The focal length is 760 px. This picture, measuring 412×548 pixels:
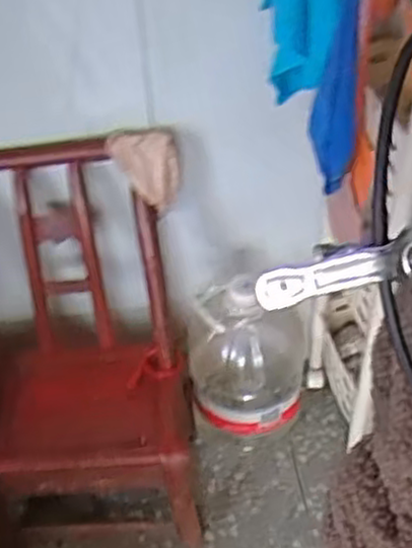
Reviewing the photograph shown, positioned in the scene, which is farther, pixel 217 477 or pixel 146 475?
pixel 217 477

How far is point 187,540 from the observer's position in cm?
136.9

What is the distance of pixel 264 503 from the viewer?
4.784ft

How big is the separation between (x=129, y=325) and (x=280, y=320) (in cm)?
29.8

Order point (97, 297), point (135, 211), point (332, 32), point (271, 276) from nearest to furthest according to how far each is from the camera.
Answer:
point (271, 276), point (332, 32), point (135, 211), point (97, 297)

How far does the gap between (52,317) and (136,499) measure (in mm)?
421

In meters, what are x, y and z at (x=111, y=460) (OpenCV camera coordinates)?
(-0.155, 0.303, 1.211)

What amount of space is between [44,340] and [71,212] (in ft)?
0.754

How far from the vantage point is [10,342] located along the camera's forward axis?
4.298 ft

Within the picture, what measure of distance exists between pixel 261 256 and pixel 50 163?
1.470 ft

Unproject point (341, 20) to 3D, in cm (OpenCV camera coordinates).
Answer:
(17.9, -33.1, 104.7)

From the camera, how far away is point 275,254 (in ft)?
4.880

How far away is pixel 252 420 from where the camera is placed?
4.567ft

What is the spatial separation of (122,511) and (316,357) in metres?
0.525

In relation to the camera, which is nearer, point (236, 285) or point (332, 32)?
point (332, 32)

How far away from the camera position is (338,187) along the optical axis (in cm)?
117.5

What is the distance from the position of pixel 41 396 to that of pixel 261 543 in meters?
0.515

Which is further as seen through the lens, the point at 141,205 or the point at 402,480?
the point at 141,205

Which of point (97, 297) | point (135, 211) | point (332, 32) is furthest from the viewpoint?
point (97, 297)

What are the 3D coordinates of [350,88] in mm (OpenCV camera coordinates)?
(200, -254, 1087)

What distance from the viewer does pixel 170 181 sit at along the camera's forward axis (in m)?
1.220

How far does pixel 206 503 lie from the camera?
1.455m

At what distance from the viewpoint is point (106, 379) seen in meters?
1.288
